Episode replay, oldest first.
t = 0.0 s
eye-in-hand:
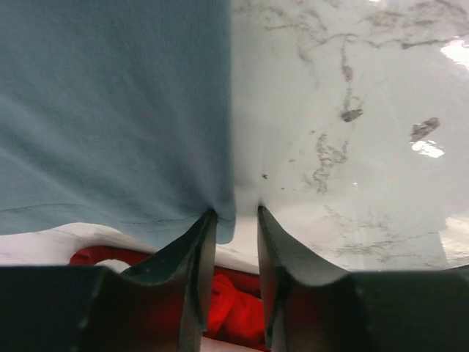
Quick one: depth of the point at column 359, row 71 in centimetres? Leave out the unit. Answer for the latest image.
7.7
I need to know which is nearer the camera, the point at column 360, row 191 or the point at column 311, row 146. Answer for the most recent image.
point at column 311, row 146
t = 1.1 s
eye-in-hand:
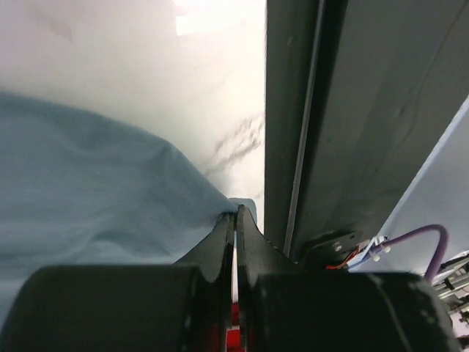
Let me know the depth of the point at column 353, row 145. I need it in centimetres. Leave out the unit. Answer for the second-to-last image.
10.1
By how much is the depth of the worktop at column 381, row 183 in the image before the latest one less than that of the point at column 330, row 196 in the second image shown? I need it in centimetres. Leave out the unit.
13.1
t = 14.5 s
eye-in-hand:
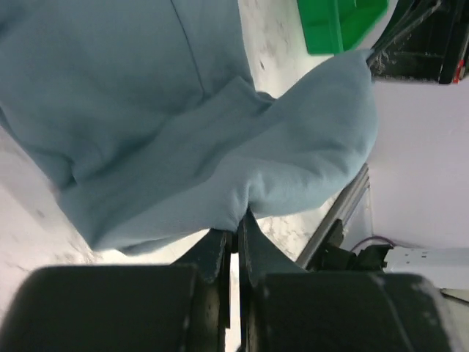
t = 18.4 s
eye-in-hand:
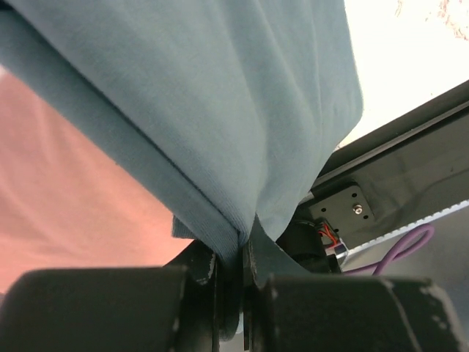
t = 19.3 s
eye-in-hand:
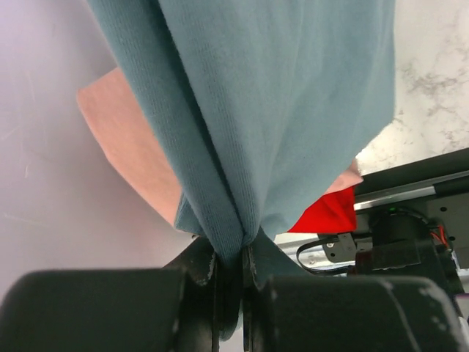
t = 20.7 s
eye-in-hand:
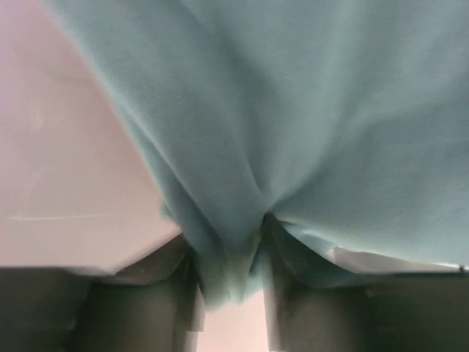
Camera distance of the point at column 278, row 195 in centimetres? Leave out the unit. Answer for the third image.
14.0
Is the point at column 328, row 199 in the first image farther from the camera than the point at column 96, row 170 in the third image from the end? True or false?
False
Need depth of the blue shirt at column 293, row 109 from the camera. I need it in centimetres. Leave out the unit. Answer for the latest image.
13.1
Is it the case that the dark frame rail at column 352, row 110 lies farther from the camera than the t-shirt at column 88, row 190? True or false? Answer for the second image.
True
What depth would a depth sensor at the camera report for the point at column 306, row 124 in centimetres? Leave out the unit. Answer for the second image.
17.8
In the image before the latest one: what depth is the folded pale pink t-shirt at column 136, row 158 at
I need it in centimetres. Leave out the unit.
33.0
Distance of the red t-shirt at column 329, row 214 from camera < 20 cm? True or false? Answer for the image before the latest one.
False
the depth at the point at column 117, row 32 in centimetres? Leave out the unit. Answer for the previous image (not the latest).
6.6
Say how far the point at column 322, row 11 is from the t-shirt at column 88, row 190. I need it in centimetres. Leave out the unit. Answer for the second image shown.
14.4
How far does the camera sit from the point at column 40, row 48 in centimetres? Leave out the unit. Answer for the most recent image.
13.6
